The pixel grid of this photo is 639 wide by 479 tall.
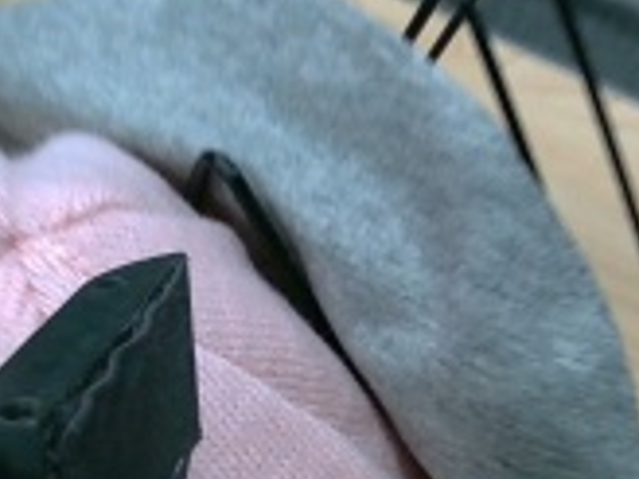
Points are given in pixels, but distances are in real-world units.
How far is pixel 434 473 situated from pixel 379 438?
0.037 ft

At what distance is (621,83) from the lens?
1.246 m

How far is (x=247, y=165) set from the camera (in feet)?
0.484

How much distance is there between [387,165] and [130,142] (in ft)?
0.144

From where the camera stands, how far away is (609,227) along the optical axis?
0.351 m

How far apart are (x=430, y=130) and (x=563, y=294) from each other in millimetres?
33

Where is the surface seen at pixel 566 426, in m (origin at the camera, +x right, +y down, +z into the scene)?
(0.039, 0.029, 0.129)

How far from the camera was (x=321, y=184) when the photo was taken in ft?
0.469

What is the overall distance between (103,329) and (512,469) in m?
0.079

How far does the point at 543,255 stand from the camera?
12.9 centimetres

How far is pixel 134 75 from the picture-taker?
0.504ft

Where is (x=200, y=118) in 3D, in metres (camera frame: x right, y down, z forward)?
(-0.020, -0.020, 0.147)

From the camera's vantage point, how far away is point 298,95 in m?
0.145

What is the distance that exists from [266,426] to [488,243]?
0.149ft

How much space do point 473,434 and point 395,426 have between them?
1.7 centimetres

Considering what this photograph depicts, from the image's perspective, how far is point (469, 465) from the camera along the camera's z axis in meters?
0.136

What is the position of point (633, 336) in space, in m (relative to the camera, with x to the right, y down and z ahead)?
(0.121, 0.038, 0.316)

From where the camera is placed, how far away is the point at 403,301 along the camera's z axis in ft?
0.447
